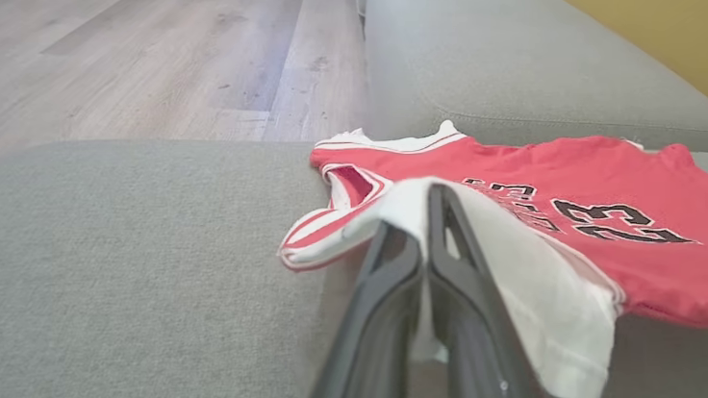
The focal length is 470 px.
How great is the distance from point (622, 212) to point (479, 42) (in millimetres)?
524

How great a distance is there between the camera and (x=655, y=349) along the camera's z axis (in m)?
0.274

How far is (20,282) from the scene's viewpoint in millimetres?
317

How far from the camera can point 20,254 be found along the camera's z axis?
0.337 meters

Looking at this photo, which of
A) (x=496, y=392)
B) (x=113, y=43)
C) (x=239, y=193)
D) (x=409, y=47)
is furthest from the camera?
(x=113, y=43)

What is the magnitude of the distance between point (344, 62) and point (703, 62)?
1.103 meters

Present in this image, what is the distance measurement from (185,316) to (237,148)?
0.216 m

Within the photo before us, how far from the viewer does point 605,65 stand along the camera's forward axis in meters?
0.744

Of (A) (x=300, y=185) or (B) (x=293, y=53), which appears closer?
(A) (x=300, y=185)

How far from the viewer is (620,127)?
640 millimetres

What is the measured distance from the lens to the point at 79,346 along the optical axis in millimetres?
278

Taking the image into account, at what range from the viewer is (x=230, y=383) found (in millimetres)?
260

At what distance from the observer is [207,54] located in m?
1.588

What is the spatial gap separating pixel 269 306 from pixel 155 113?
1.085 meters

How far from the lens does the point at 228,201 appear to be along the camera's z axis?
15.14 inches

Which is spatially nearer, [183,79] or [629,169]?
[629,169]

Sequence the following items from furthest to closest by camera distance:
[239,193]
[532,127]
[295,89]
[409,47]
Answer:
1. [295,89]
2. [409,47]
3. [532,127]
4. [239,193]

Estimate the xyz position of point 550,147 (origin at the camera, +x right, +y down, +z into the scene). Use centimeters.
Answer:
(20.1, -5.2, 45.9)

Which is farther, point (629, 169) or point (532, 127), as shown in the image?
point (532, 127)

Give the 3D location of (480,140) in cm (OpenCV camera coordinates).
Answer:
(17.5, -8.1, 63.4)

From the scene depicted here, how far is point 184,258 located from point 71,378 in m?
0.092

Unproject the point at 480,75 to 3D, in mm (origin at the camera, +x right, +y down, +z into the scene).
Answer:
(193, -190, 693)

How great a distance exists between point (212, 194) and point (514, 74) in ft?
1.666
